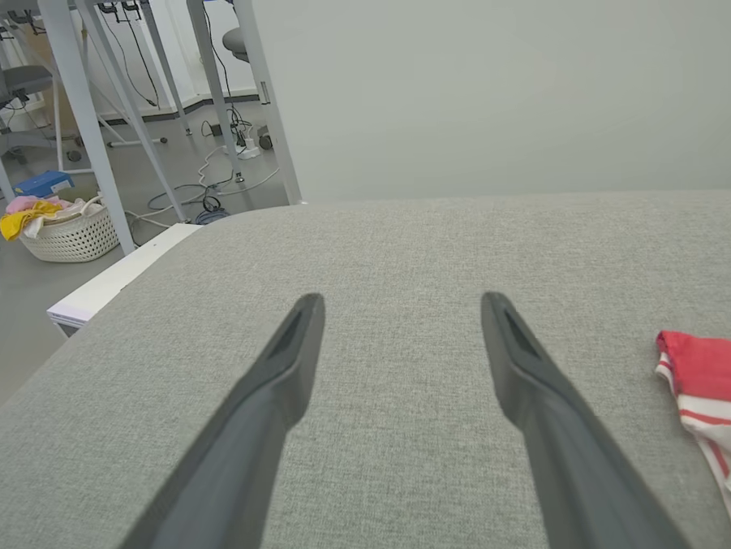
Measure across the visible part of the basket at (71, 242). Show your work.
Real span ~ 13.9 cm
Endpoints: (60, 219), (81, 261)
Span in the image = sqrt((81 - 60)**2 + (261 - 219)**2) = 47 px
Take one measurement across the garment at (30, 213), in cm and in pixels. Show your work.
Real span ~ 16.6 cm
Endpoints: (1, 232), (51, 201)
Span in the image = sqrt((51 - 1)**2 + (232 - 201)**2) = 59 px
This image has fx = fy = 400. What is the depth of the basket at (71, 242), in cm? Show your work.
Depth = focal length * real span / span in the image = 400 * 13.9 / 47 = 118.3 cm
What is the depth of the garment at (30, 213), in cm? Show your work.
Depth = focal length * real span / span in the image = 400 * 16.6 / 59 = 112.5 cm
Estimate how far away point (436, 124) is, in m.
0.621
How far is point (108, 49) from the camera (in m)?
1.078
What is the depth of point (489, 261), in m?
0.310
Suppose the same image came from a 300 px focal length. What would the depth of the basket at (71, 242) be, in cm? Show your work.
Depth = focal length * real span / span in the image = 300 * 13.9 / 47 = 88.7 cm
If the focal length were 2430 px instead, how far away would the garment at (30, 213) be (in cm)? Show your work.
Depth = focal length * real span / span in the image = 2430 * 16.6 / 59 = 683.7 cm
